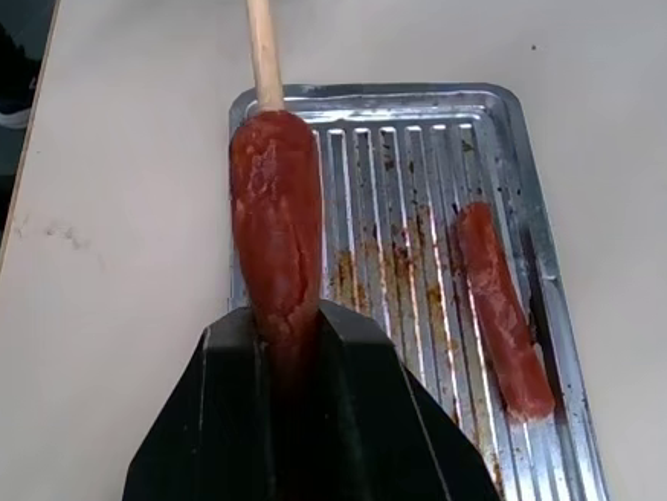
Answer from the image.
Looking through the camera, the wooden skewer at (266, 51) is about 111 millimeters away.
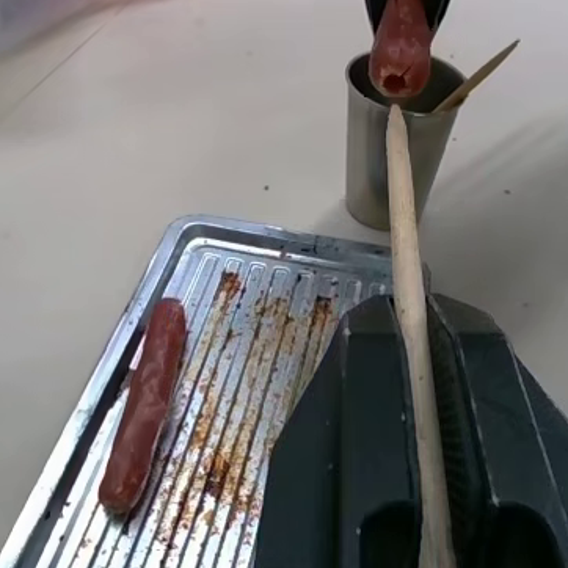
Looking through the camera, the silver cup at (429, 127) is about 298 millimeters away.
